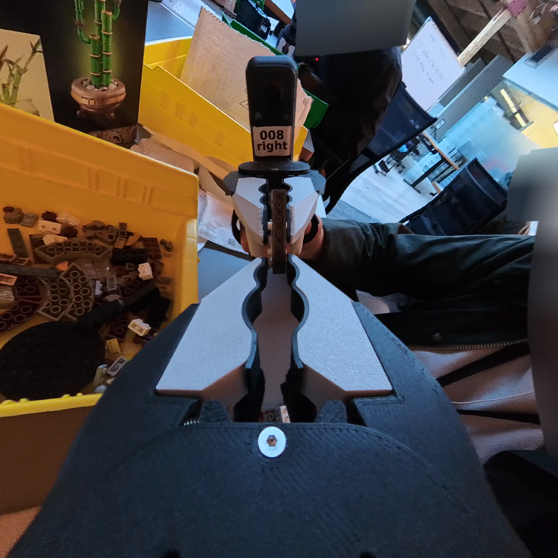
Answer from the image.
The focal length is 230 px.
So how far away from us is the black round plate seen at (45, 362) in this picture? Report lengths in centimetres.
18.1 cm, roughly.
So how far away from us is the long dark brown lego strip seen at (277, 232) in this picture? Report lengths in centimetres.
13.2 cm, roughly.
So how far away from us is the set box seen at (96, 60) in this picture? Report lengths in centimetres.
25.4 cm, roughly.
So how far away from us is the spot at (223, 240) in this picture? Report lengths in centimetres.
35.8 cm, roughly.
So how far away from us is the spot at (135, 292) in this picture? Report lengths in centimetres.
23.6 cm, roughly.
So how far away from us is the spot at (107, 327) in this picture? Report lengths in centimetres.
22.0 cm, roughly.
